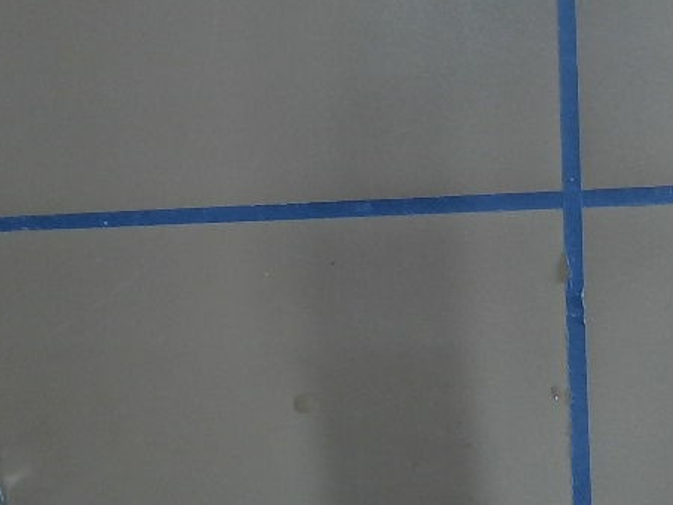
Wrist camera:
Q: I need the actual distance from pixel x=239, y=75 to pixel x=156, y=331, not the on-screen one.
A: 0.169 m
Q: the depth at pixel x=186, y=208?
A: 0.439 m
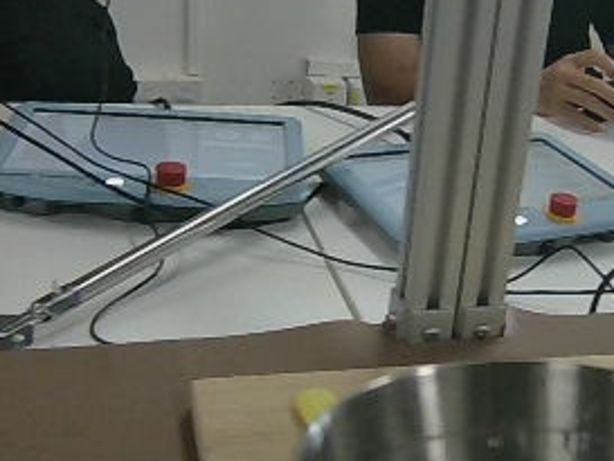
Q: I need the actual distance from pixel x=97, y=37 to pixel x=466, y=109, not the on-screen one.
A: 0.904 m
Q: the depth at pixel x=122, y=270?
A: 0.840 m
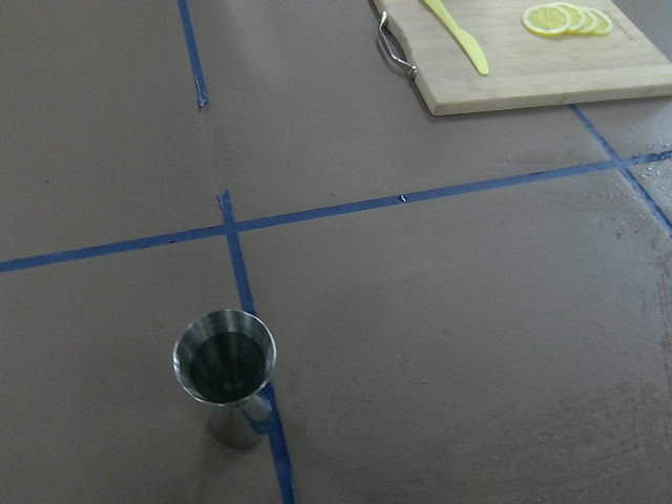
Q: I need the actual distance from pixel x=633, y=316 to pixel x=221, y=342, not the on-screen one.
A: 0.341 m
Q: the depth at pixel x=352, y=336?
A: 0.370 m
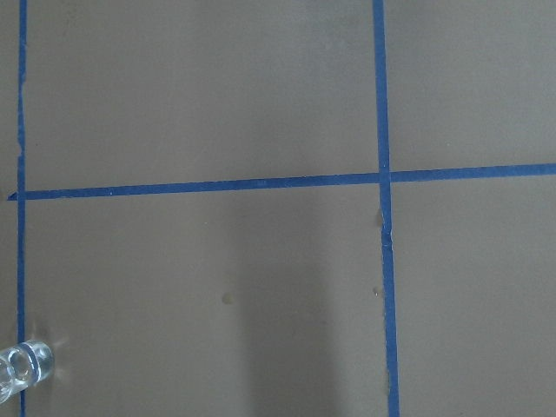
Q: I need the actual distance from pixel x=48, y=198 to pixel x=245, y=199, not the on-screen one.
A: 0.229 m
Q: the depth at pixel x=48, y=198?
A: 0.452 m
